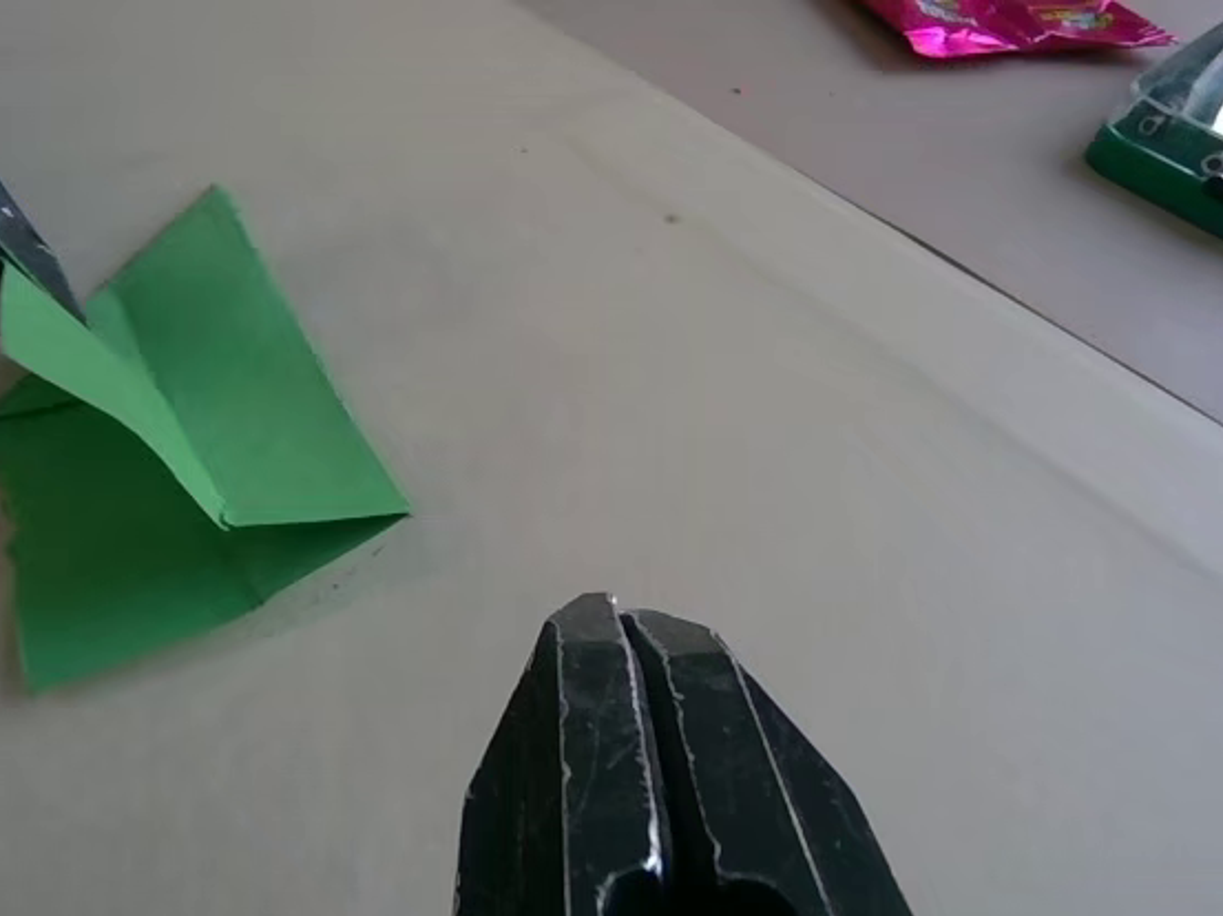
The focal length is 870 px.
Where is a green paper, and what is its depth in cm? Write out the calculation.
Pixel: (173, 388)
Opposite edges: (3, 490), (319, 367)
Span in pixels = √((319 - 3)² + (490 - 367)²) = 339 px
True span ≈ 6.7 cm
Depth = focal length · true span / span in pixels = 870 · 6.7 / 339 = 17.2 cm
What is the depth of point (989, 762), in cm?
14.8
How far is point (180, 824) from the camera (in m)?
0.135
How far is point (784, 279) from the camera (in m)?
0.223
